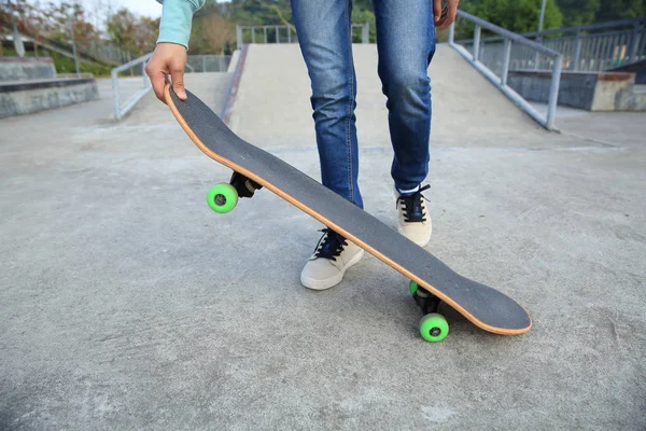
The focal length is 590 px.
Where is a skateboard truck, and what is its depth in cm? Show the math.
Position in the image: (431, 315)
Endpoints: (411, 280), (440, 341)
Size in pixels = √((440 − 411)² + (341 − 280)²) = 68 px
Real size ≈ 12.8 cm
Depth = focal length × real size ÷ size in pixels = 590 × 12.8 ÷ 68 = 111.1 cm
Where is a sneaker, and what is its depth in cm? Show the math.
Position in the image: (329, 261)
Endpoints: (307, 287), (347, 240)
Size in pixels = √((347 − 307)² + (287 − 240)²) = 62 px
Real size ≈ 13.7 cm
Depth = focal length × real size ÷ size in pixels = 590 × 13.7 ÷ 62 = 130.4 cm
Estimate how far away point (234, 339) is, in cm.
114.9
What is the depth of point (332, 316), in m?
1.21
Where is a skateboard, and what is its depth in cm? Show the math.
Position in the image: (346, 224)
Endpoints: (165, 95), (517, 334)
Size in pixels = √((517 − 165)² + (334 − 95)²) = 425 px
Real size ≈ 82.9 cm
Depth = focal length × real size ÷ size in pixels = 590 × 82.9 ÷ 425 = 115.1 cm
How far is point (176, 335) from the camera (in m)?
1.16
